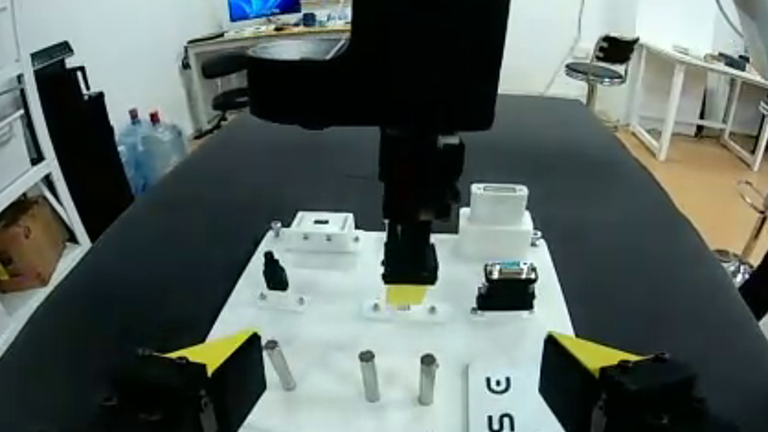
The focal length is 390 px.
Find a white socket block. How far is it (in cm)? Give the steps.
Position in the image: (498, 204)
Edges: (470, 203), (525, 206)
Apparent size = sqrt((525 - 470)**2 + (206 - 203)**2) = 55 px
Physical size ~ 4.4 cm
Depth = focal length * physical size / apparent size = 390 * 4.4 / 55 = 31.2 cm
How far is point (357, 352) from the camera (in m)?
0.23
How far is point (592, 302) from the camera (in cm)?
26.6
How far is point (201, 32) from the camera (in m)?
2.44
